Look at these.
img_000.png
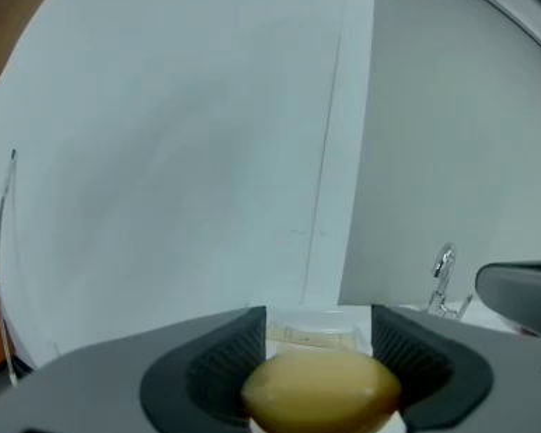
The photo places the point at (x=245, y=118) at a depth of 49.0 centimeters.
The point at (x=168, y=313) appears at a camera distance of 54.1 centimeters.
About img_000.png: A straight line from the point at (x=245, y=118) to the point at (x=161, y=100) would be 23.4 centimeters long.
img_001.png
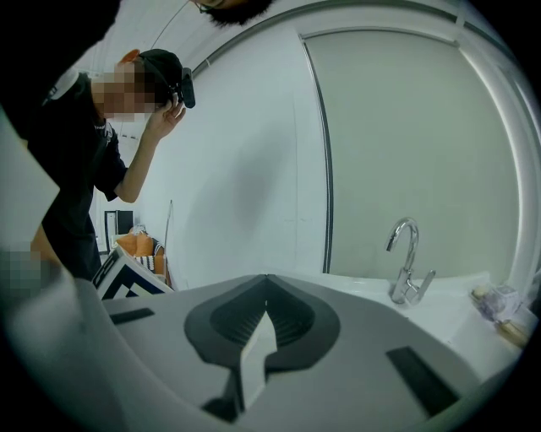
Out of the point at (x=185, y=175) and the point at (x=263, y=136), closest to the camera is the point at (x=263, y=136).
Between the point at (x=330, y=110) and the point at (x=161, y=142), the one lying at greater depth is the point at (x=161, y=142).
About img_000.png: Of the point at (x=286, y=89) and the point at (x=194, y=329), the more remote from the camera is the point at (x=286, y=89).
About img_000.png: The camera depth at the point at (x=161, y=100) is 49.7 centimeters.
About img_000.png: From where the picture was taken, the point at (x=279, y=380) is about 6.5 centimeters away.
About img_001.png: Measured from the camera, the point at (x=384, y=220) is 43.6 centimeters away.
